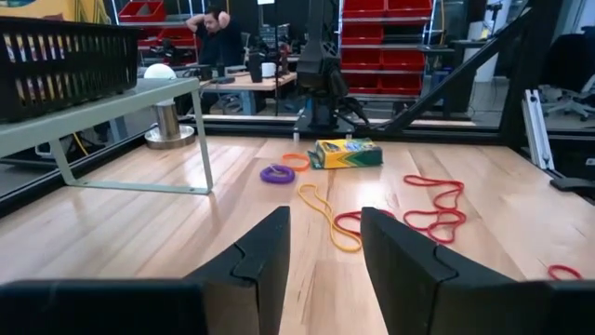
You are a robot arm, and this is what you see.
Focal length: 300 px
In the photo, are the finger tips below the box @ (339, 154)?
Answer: yes
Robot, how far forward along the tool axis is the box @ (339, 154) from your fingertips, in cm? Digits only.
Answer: 36.3
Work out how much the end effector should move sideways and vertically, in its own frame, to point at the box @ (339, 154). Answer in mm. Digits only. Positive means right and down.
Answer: [52, 84]
